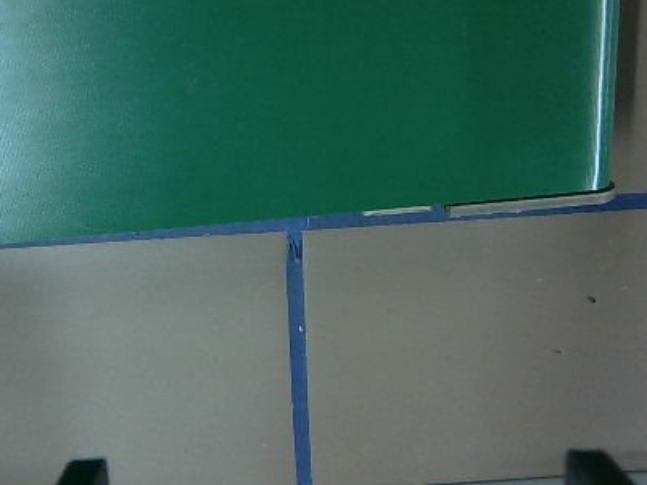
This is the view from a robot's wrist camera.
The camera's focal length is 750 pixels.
### Given the surface at 467,426 and the surface at 383,182, return the one closer to the camera.
surface at 383,182

### Give the depth of the surface at 58,47 relative to the camera. Report lengths in centimetres. Leave out the unit.
31.5

### The surface at 39,332 — depth? Report lengths in centimetres. Leave out the unit.
44.3

### Which has more distance from the camera: the surface at 430,279 or the surface at 234,31?
surface at 430,279

### What's the distance to the surface at 15,292 from the camera position? Report lengths in centimetres. Leave out the unit.
43.1

### Find the distance between the surface at 234,31 and the surface at 58,47. Report lengths in centimetres. Leave out the unit.
7.7

